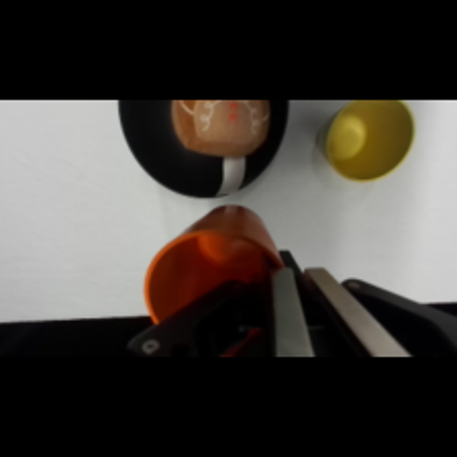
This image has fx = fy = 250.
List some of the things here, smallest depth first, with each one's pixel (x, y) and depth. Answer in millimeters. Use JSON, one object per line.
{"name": "brown toy", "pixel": [207, 127], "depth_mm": 235}
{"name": "black plate", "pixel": [147, 127], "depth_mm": 285}
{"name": "yellow cup", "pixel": [368, 139], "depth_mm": 296}

